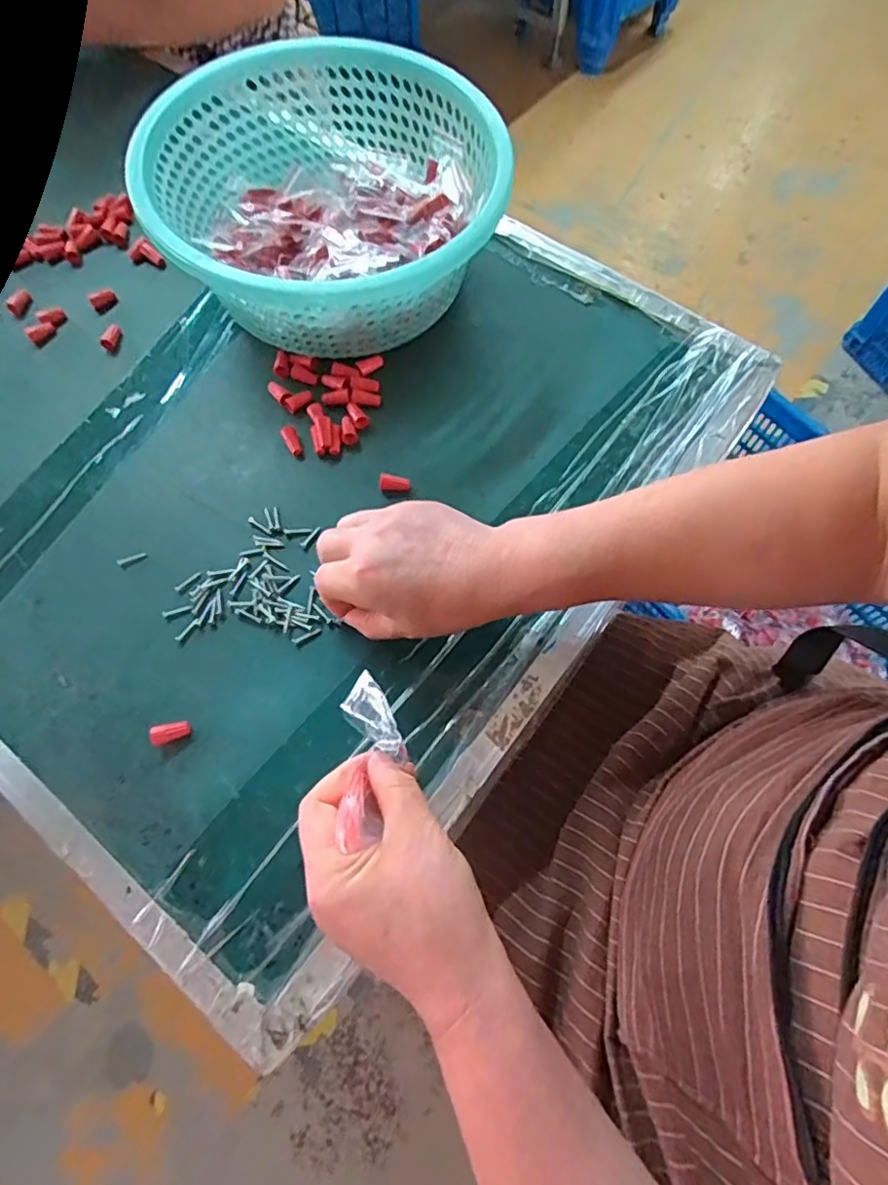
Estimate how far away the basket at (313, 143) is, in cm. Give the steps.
Opposite edges: (125, 186), (512, 186)
True span ~ 31.1 cm
Span in the image = 512 - 125 = 387 px
Focal length ~ 600 px
Distance = focal length * true span / span in the image = 600 * 31.1 / 387 = 48.2 cm
